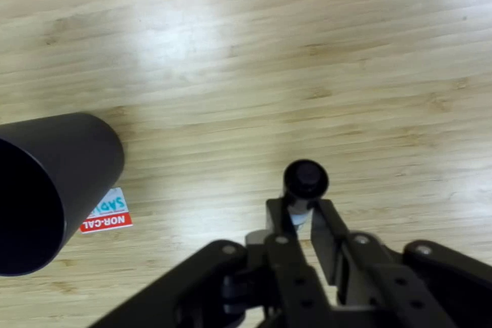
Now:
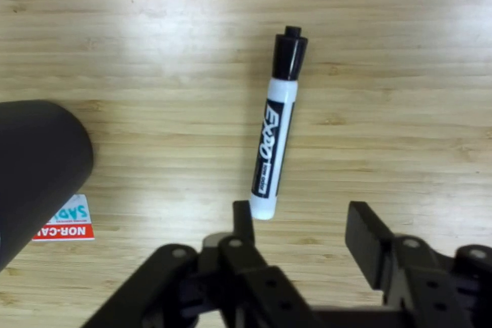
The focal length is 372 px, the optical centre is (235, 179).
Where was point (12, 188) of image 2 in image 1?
[70, 175]
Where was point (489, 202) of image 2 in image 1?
[469, 145]
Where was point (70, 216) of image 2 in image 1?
[110, 208]
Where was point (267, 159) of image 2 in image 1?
moved
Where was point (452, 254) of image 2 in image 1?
[445, 197]
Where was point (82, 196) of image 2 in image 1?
[118, 189]
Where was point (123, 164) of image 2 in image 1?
[149, 156]
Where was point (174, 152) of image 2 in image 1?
[190, 140]
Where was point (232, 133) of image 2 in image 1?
[236, 117]
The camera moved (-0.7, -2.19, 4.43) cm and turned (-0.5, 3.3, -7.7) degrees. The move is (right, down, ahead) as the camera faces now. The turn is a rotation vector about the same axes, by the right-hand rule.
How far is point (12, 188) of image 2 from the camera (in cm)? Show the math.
Match in image 1: (70, 175)
Lens distortion: small
Without the rotation = (70, 175) rotated by (0.5, -3.3, 7.7) degrees = (46, 147)
Parallax in y = 147 - 188 = -41 px
Pixels from centre = 147 - 179 = -32 px
Depth = (focal length × move down - pixels from centre × move ahead) / parallax = (372 × (-2.19) - (-32) × 4.43) / (-41) = (-814.68 - (-141.76)) / (-41) = -672.92 / (-41) = 16.4 cm
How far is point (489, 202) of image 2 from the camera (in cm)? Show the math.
Match in image 1: (469, 145)
Lens distortion: small
Without the rotation = (469, 145) rotated by (0.5, -3.3, 7.7) degrees = (443, 172)
Parallax in x = 443 - 489 = -46 px
Pixels from centre = 443 - 235 = 208 px
Depth = (focal length × move right - pixels from centre × move ahead) / parallax = (372 × (-0.7) - 208 × 4.43) / (-46) = (-260.4 - 921.44) / (-46) = -1181.84 / (-46) = 25.7 cm
